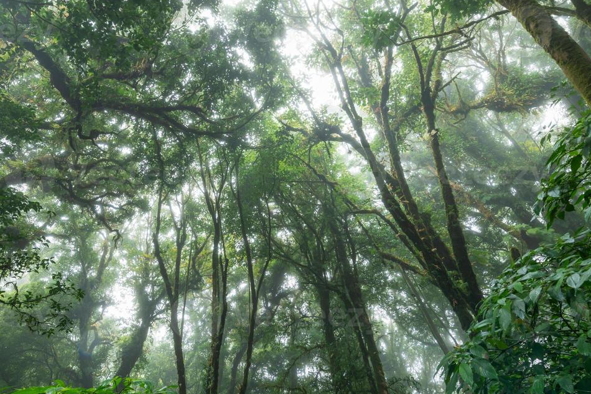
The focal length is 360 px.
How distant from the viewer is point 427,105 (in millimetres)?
6437

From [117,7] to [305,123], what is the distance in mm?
5387

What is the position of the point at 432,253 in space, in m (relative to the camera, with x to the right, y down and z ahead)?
(2.03, 0.88, 5.97)

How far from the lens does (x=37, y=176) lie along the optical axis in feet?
24.0

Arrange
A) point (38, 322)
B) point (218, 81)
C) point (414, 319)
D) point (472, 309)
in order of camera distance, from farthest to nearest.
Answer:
point (414, 319) > point (218, 81) > point (472, 309) > point (38, 322)

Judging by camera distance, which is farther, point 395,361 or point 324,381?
point 395,361

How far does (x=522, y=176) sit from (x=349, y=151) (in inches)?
423

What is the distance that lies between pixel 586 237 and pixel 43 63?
8.05 meters

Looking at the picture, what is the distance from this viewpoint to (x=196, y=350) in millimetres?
18112

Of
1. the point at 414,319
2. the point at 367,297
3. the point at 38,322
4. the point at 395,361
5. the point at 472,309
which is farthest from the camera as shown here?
the point at 395,361

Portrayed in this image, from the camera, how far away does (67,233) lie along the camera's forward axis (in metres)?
12.4

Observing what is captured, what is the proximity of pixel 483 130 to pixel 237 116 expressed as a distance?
52.0 ft

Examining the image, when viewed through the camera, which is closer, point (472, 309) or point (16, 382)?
point (472, 309)

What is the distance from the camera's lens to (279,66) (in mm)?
9310

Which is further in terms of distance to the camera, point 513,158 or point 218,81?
point 513,158

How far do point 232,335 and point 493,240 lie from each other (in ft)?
35.3

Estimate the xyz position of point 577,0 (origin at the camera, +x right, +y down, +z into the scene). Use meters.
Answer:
(2.73, -1.96, 4.06)

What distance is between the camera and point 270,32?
912 centimetres

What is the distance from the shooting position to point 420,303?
7.81 metres

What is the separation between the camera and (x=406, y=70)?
8.68 m

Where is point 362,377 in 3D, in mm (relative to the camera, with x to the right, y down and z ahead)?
(1219, 3504, 7276)

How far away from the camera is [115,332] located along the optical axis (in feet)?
55.1

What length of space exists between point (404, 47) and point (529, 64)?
1628cm
